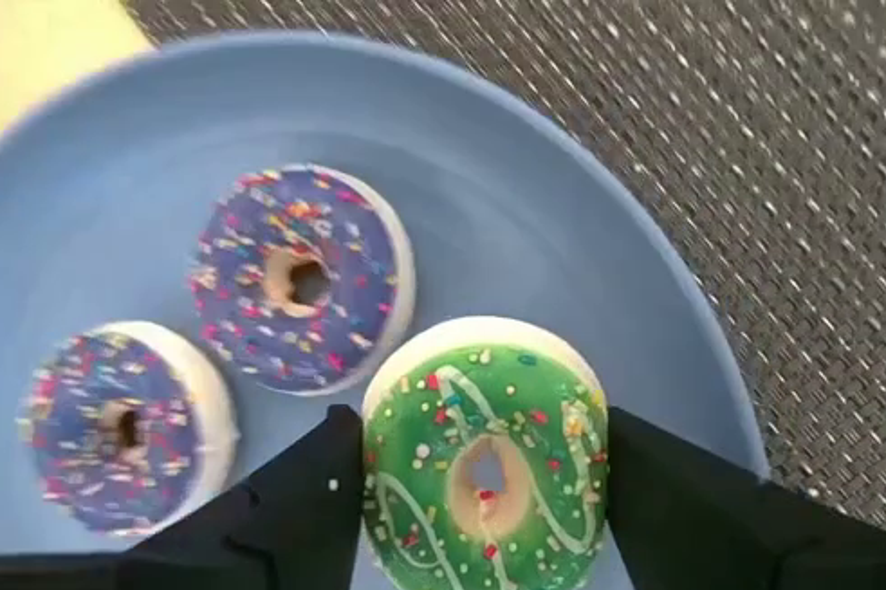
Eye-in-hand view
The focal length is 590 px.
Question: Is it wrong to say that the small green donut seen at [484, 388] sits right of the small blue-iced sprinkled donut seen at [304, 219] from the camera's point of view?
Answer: No

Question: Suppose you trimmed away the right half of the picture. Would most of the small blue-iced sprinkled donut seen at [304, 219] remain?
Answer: Yes

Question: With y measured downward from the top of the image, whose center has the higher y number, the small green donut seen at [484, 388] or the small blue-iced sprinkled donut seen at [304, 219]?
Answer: The small green donut

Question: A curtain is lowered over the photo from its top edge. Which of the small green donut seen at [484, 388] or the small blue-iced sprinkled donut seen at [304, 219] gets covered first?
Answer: The small blue-iced sprinkled donut

